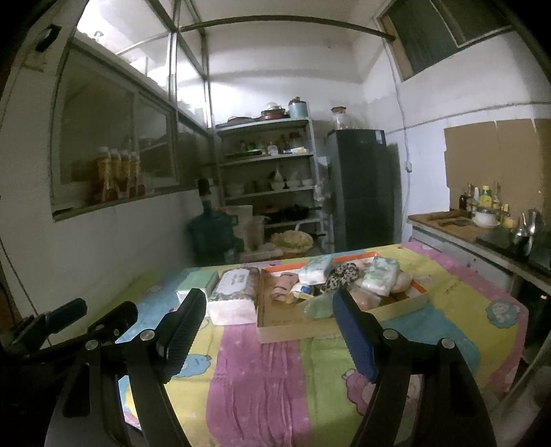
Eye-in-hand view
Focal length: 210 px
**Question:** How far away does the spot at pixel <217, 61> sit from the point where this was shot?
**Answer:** Close to 202.3 cm.

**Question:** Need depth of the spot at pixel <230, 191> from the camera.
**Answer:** It's roughly 213.3 cm from the lens.

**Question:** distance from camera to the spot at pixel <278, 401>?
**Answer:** I'd say 19.1 cm.

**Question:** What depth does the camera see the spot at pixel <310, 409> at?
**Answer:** About 17.5 cm from the camera.

